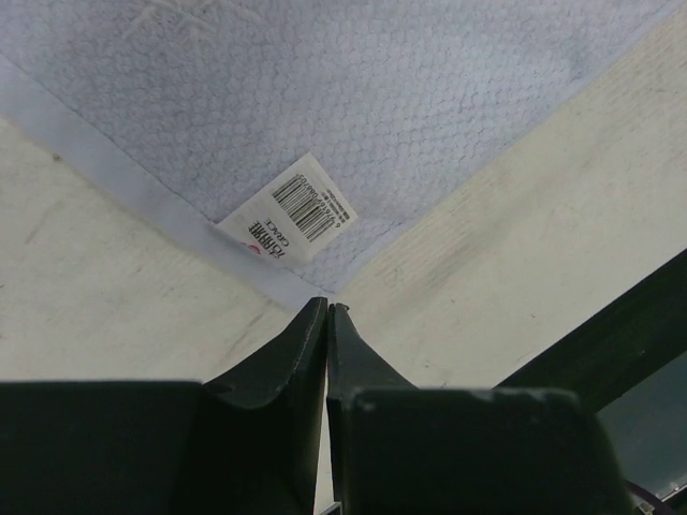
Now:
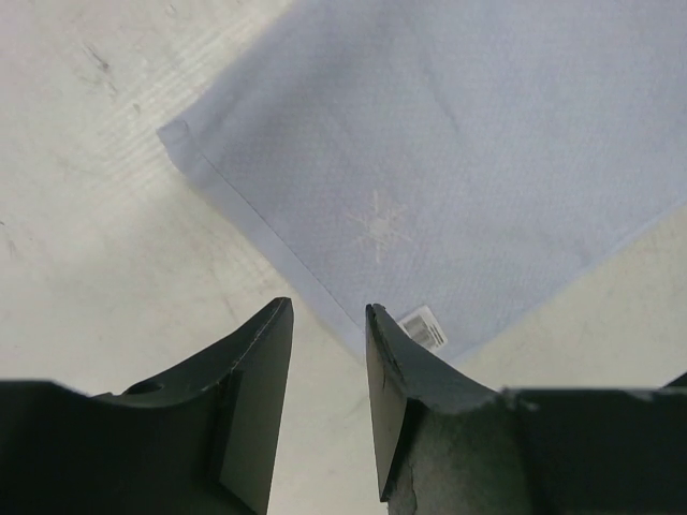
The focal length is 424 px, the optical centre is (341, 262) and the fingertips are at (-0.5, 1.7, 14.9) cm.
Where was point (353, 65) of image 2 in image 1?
out of view
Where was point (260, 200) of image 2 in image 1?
out of view
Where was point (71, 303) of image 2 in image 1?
out of view
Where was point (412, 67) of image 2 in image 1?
out of view
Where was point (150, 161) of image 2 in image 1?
out of view
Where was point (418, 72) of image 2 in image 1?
out of view
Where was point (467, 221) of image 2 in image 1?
out of view
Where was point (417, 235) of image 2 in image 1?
[268, 7]
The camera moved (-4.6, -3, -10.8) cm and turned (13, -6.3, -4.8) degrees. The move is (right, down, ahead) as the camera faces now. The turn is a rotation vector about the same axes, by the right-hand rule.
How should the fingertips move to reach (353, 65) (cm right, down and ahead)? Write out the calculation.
Match in image 1: out of view, so can't triangulate
Estimated depth ≈ 20.7 cm
Right of the camera = (x - centre x) * depth / focal length = (353 - 341) * 20.7 / 424 = 0.6 cm
Down from the camera = (y - centre y) * depth / focal length = (65 - 262) * 20.7 / 424 = -9.6 cm
From the fingertips = (right, down, depth) - fingertips = (0.6, -9.6, 20.7) - (-0.5, 1.7, 14.9) = (1.1, -11.3, 5.8) cm
Between the fingers? no
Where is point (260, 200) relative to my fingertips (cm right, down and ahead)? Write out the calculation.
Match in image 1: out of view, so can't triangulate
Estimated depth ≈ 22.6 cm
Right of the camera = (x - centre x) * depth / focal length = (260 - 341) * 22.6 / 424 = -4.3 cm
Down from the camera = (y - centre y) * depth / focal length = (200 - 262) * 22.6 / 424 = -3.3 cm
From the fingertips = (right, down, depth) - fingertips = (-4.3, -3.3, 22.6) - (-0.5, 1.7, 14.9) = (-3.8, -5.0, 7.7) cm
Between the fingers? no
